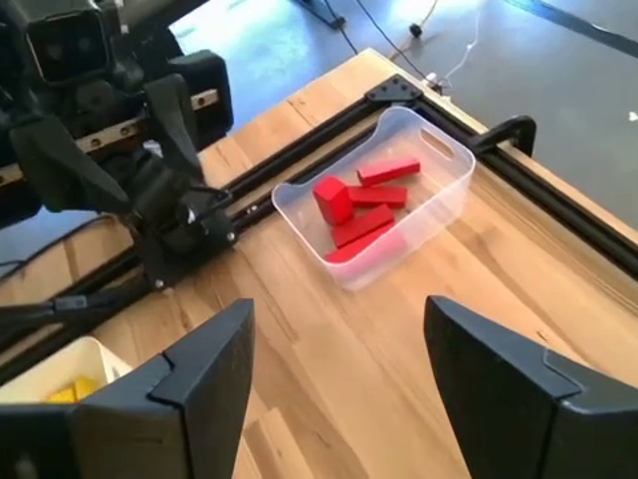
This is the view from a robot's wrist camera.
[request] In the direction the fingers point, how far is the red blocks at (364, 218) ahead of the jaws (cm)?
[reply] Still 40.7 centimetres.
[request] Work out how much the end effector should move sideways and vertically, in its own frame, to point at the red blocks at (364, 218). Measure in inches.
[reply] The gripper should go 2.5 inches to the right and 4.1 inches down.
